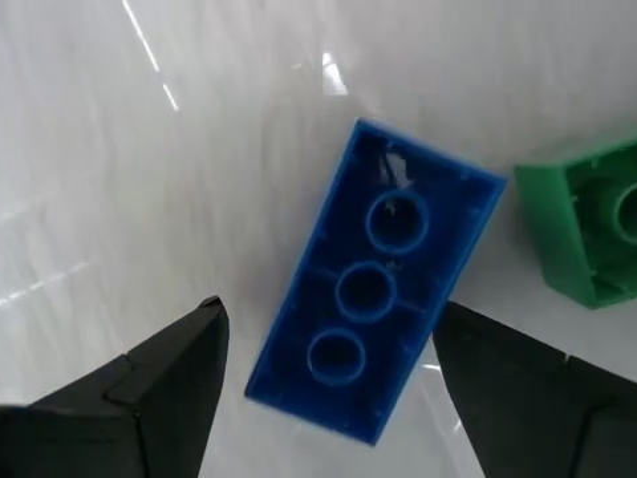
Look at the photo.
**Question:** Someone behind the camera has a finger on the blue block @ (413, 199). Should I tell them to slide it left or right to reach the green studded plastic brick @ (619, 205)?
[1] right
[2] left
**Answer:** 1

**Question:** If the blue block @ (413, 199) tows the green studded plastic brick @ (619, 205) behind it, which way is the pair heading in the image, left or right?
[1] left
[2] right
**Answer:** 1

